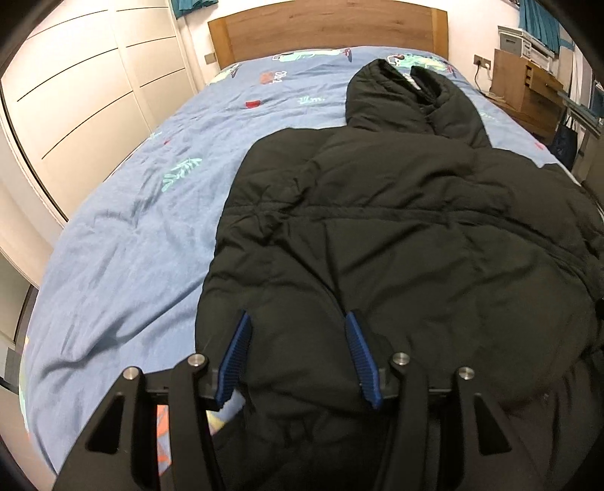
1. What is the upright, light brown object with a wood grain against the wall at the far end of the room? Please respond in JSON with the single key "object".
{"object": "headboard"}
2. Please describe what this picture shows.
The picture shows a black padded jacket spread out on a bed with patterned blue bedding, with two black gripper jaws with blue pads in the foreground.
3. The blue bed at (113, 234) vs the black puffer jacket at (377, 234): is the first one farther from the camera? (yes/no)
yes
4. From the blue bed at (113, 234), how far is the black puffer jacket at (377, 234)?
approximately 0.336 m
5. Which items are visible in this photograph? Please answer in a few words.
Jacket, bed, headboard, wardrobe, drawers, printer-like device, curtains, gripper jaws.
